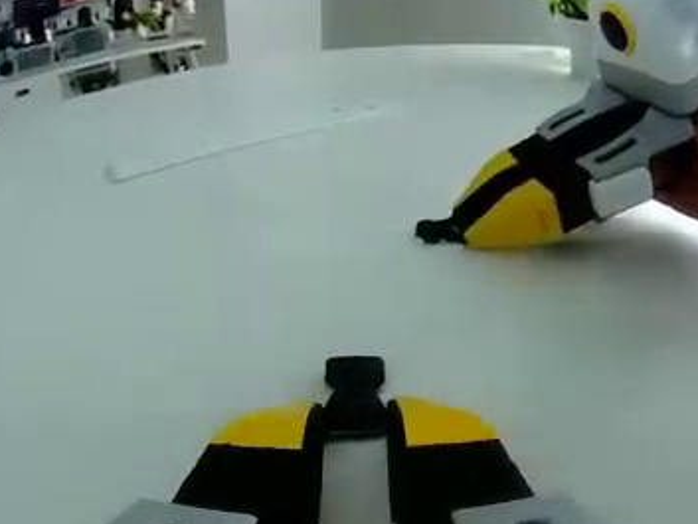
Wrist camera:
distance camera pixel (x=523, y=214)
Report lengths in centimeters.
18.9 centimetres
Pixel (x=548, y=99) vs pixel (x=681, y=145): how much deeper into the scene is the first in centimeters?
34.0 centimetres
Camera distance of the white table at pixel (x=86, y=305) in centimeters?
17.5 centimetres
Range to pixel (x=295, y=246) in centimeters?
21.8 centimetres
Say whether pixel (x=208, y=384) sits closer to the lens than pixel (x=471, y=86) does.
Yes
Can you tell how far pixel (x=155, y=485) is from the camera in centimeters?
10.7 centimetres
